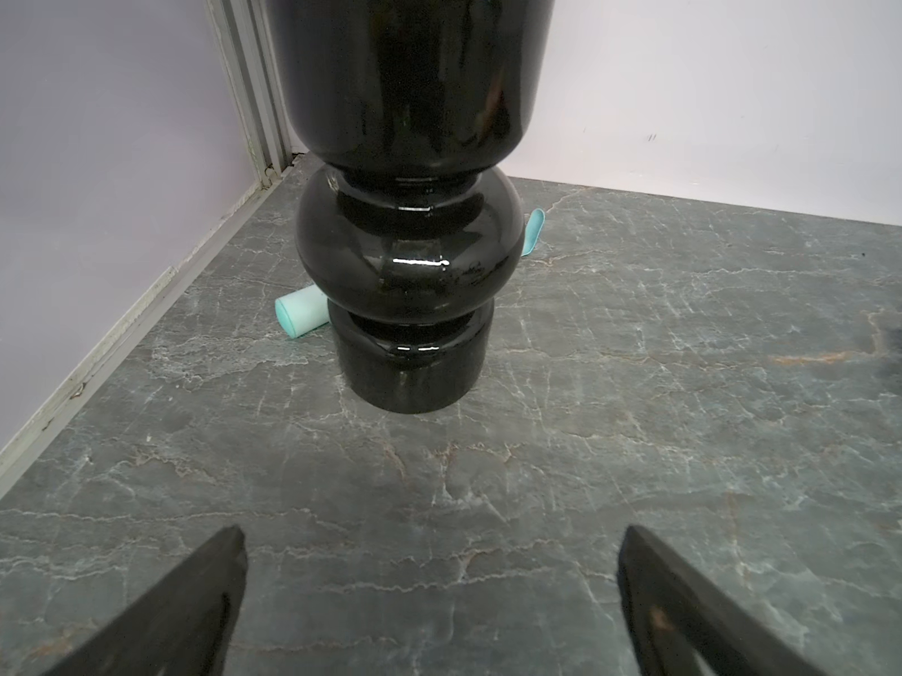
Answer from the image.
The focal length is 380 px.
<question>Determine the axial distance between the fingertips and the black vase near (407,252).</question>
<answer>roughly 3.4 inches</answer>
